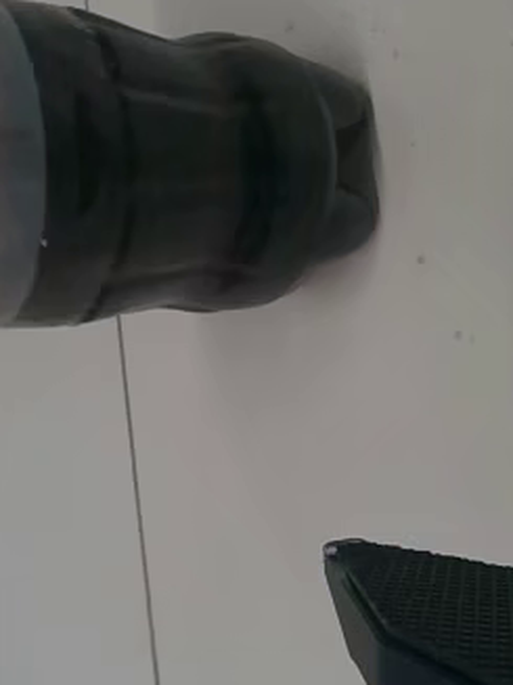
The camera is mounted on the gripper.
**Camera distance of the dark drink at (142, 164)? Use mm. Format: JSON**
{"result_mm": 157}

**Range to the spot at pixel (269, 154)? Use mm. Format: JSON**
{"result_mm": 173}

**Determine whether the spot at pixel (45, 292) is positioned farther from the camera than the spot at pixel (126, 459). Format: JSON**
{"result": false}

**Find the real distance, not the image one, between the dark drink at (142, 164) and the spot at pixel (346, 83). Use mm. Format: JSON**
{"result_mm": 62}

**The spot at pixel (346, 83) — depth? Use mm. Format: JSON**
{"result_mm": 193}

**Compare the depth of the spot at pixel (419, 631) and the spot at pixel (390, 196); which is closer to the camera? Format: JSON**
{"result": "spot at pixel (419, 631)"}

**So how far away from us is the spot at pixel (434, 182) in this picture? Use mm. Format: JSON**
{"result_mm": 184}

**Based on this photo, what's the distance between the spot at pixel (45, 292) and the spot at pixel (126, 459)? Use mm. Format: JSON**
{"result_mm": 156}

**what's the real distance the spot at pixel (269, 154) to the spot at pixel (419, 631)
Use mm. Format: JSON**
{"result_mm": 120}

